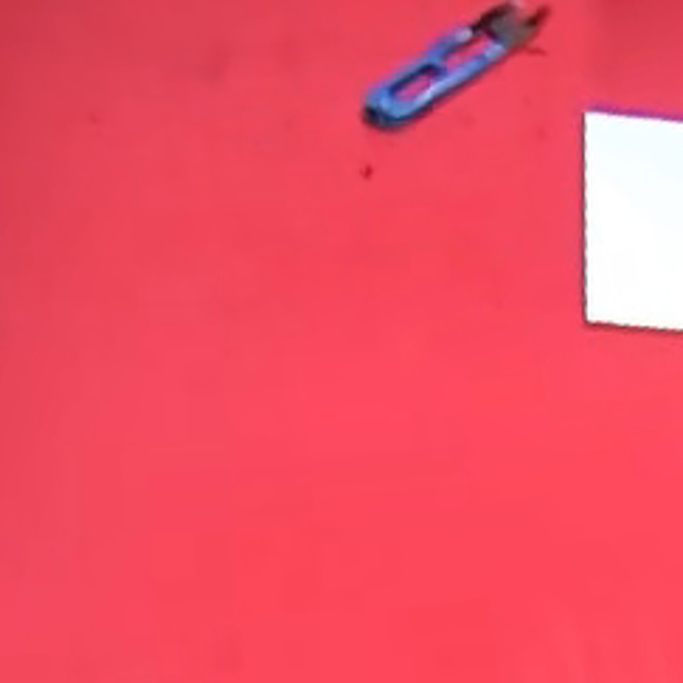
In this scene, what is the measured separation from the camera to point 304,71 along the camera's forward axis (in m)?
0.644

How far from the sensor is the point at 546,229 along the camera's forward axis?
0.596m

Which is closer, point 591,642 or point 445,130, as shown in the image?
point 591,642

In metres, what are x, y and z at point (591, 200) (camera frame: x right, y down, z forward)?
(0.092, -0.052, 0.612)

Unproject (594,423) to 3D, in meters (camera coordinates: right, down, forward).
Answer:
(0.082, 0.027, 0.543)

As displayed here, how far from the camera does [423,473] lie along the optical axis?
513mm

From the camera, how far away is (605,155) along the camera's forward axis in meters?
0.630

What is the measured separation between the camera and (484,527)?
0.507 meters

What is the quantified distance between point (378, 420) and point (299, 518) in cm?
4.3

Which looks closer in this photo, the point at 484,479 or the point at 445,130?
the point at 484,479

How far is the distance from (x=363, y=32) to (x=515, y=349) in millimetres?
168

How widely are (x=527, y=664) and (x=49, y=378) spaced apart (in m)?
0.180

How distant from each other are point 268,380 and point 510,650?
0.400 ft

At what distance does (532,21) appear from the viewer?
0.680 metres

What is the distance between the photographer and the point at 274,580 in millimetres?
492

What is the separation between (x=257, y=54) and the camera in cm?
65.2

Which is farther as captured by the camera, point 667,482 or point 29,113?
point 29,113

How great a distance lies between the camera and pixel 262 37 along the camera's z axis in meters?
0.654

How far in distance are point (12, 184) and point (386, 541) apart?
0.679 feet

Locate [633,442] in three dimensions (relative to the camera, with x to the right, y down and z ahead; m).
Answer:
(0.095, 0.033, 0.540)

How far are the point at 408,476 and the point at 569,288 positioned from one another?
10.7cm
